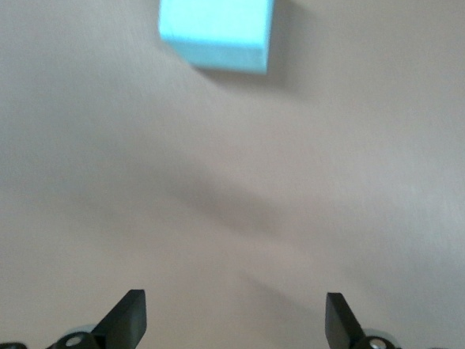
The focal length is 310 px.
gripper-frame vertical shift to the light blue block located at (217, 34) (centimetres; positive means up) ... 14.7
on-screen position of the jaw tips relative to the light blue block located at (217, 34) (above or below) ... below
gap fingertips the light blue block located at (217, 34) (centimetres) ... 14.8
